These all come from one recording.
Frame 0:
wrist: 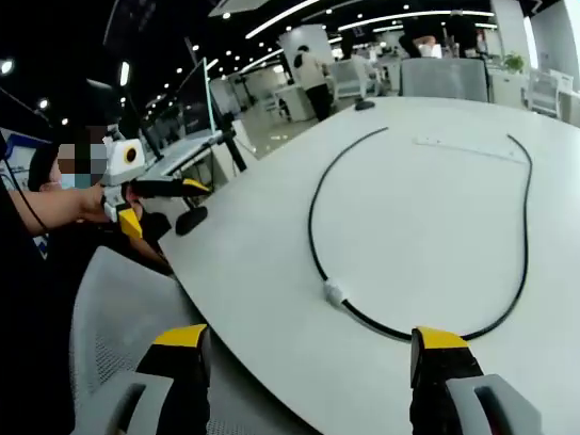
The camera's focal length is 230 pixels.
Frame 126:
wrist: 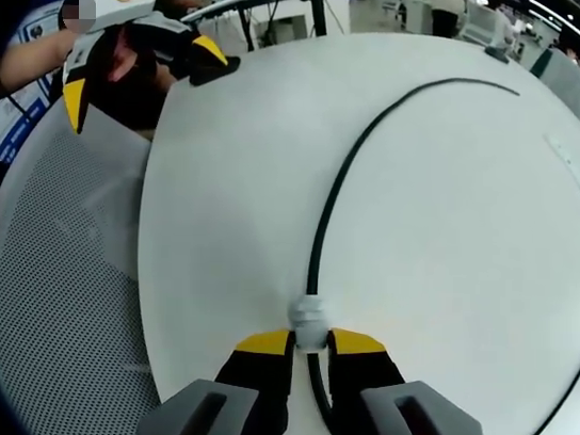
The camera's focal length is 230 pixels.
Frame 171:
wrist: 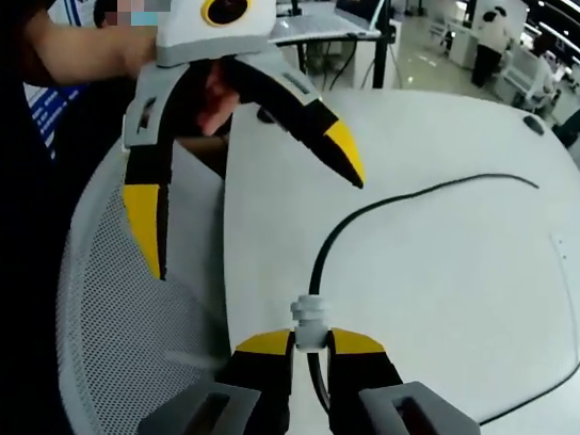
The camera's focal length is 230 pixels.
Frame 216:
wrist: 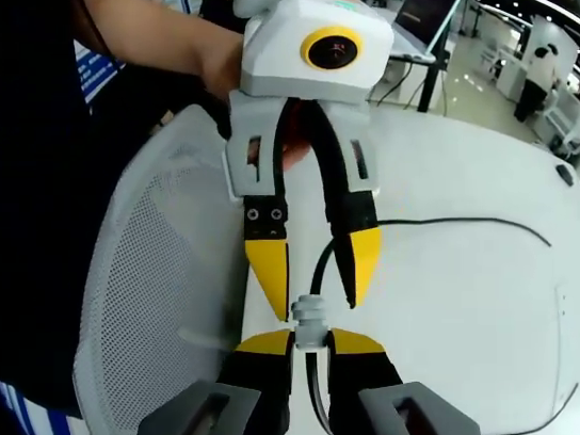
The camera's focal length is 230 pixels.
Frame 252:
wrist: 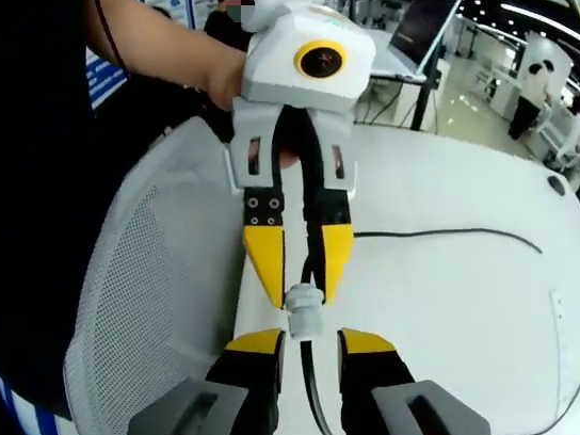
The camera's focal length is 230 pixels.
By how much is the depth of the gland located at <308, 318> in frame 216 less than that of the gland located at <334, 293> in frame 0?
0.125 metres.
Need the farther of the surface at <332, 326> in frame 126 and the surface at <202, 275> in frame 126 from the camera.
The surface at <202, 275> in frame 126.
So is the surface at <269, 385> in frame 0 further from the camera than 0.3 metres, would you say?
No.
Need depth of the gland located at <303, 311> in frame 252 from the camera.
0.111 metres.
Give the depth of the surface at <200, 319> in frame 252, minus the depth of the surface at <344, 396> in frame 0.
0.101 metres.
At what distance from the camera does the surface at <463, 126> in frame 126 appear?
0.189 metres.
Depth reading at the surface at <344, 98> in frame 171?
0.430 metres.
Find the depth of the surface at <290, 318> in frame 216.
0.246 metres.
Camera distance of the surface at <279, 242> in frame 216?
0.111 metres.
